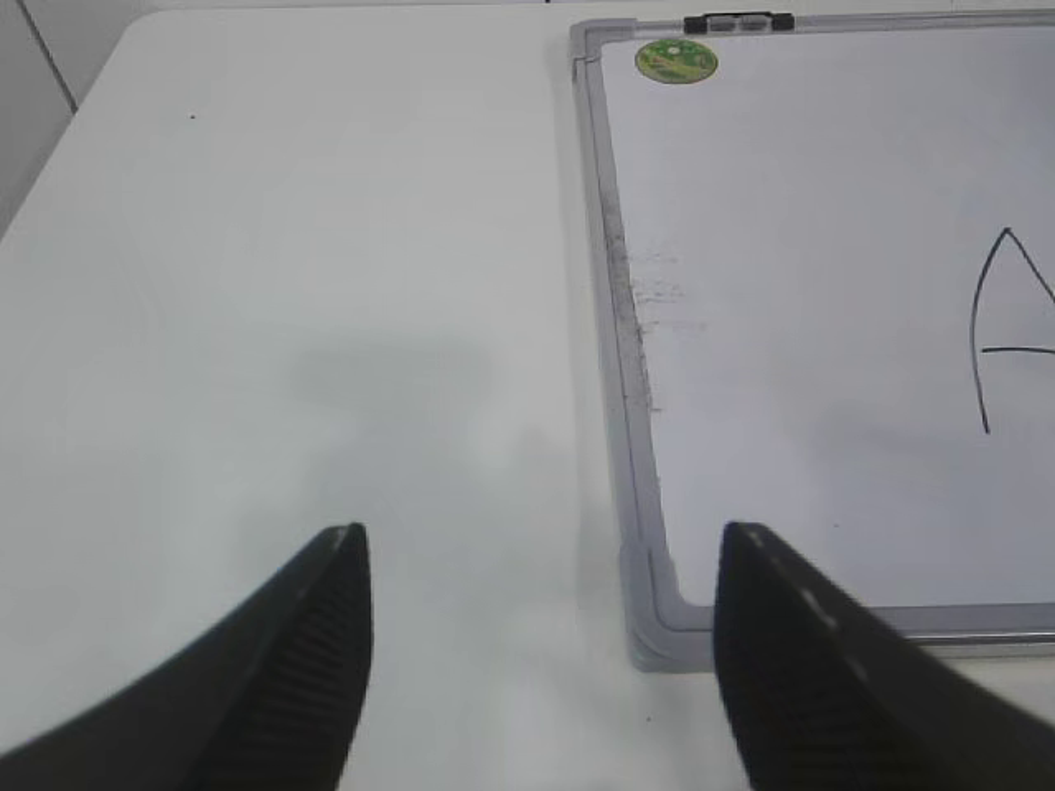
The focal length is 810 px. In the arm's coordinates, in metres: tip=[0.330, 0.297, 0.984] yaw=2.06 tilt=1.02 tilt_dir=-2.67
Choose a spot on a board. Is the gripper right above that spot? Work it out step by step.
Board: pixel (833, 262)
Spot straight below the gripper: below the image
Offset right in the image ≈ 0.162 m
Offset up in the image ≈ 0.257 m
Image right, in the arm's axes = (cos(yaw), sin(yaw)) = (cos(2.06), sin(2.06)) = (-0.470, 0.883)
Image up, in the arm's axes = (-sin(yaw), cos(yaw)) = (-0.883, -0.470)
Move = offset right × image right + offset up × image up = 0.162 × (-0.470, 0.883) + 0.257 × (-0.883, -0.470) = (-0.303, 0.022) m
New position = tip + move = (0.330, 0.297) + (-0.303, 0.022) = (0.027, 0.319) m
Distance to move = √((-0.303)² + 0.022²) = 0.304 m
Lined up (within 0.02 m)? 0.304 ≥ 0.02, so no
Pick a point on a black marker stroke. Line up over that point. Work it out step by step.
Black marker stroke: pixel (1006, 234)
Spot straight below the gripper: below the image
Offset right in the image ≈ 0.258 m
Offset up in the image ≈ 0.277 m
Image right, in the arm's axes = (cos(yaw), sin(yaw)) = (cos(2.06), sin(2.06)) = (-0.470, 0.883)
Image up, in the arm's axes = (-sin(yaw), cos(yaw)) = (-0.883, -0.470)
Move = offset right × image right + offset up × image up = 0.258 × (-0.470, 0.883) + 0.277 × (-0.883, -0.470) = (-0.366, 0.098) m
New position = tip + move = (0.330, 0.297) + (-0.366, 0.098) = (-0.036, 0.395) m
Distance to move = √((-0.366)² + 0.098²) = 0.379 m
Lined up before moving (within 0.02 m)? 0.379 ≥ 0.02, so no
